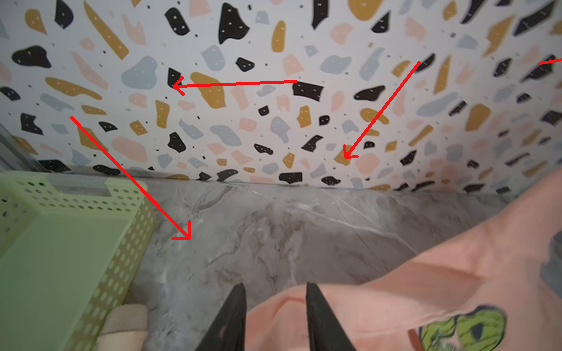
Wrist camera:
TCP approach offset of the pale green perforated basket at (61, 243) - 18.3cm
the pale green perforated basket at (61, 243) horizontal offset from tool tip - 34.0cm to the left
